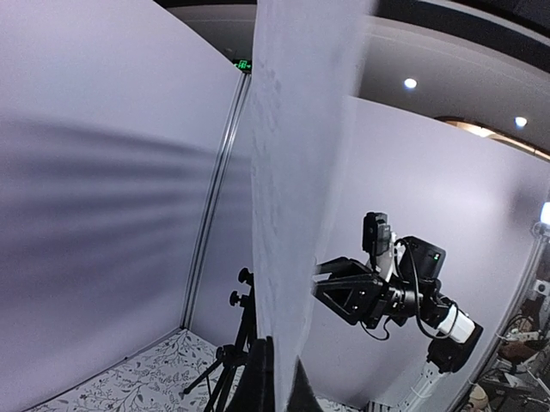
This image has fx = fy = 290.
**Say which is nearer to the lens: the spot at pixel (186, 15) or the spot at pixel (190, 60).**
The spot at pixel (190, 60)

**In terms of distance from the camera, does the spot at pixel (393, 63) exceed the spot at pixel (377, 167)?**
Yes

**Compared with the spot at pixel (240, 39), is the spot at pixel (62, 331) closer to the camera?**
Yes

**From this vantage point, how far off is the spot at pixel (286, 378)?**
About 66 millimeters

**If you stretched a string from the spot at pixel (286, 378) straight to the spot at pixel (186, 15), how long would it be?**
About 3583 millimeters

